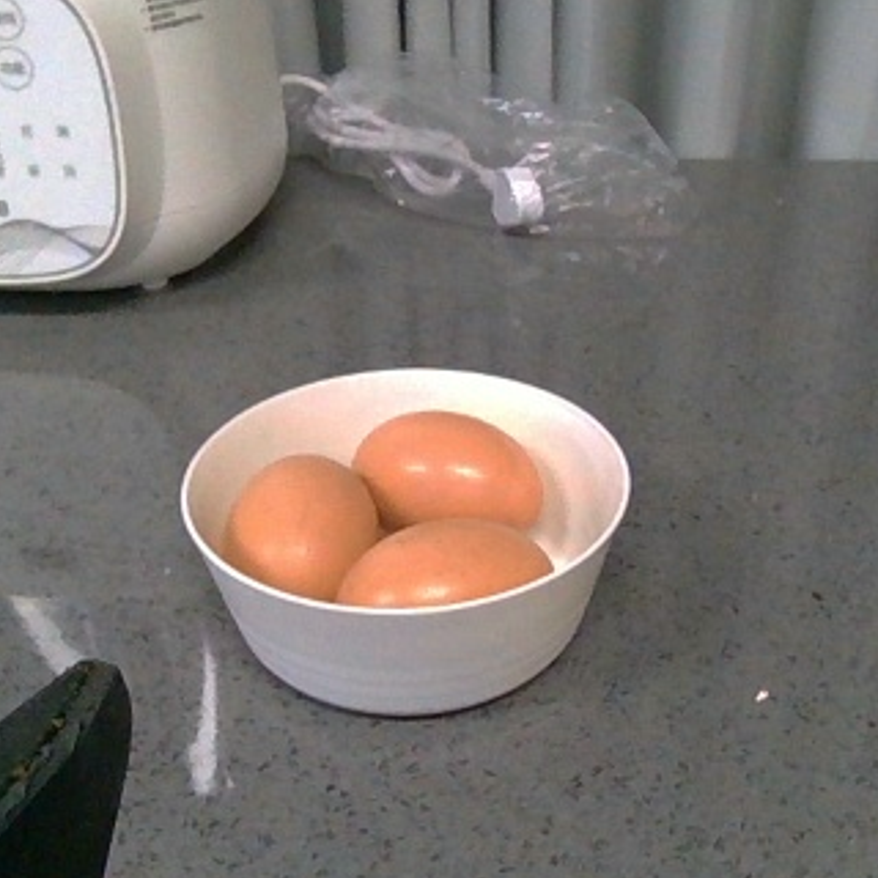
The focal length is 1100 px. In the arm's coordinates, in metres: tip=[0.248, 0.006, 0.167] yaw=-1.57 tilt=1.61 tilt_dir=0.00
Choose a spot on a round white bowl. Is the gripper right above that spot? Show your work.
Round white bowl: at (410, 648)
Where the gripper would land: below the image
Offset right in the image: about -0.023 m
Offset up in the image: about 0.126 m
Image right, in the arm's axes = (cos(yaw), sin(yaw)) = (cos(-1.57), sin(-1.57)) = (0.001, -1.000)
Image up, in the arm's axes = (-sin(yaw), cos(yaw)) = (1.000, 0.001)
Move = offset right * image right + offset up * image up = -0.023 * (0.001, -1.000) + 0.126 * (1.000, 0.001) = (0.126, 0.023) m
New position = tip + move = (0.248, 0.006) + (0.126, 0.023) = (0.374, 0.029) m
Length of the move = sqrt(0.126^2 + 0.023^2) = 0.128 m
Lined up (within 0.02 m)? 0.128 >= 0.02, so no
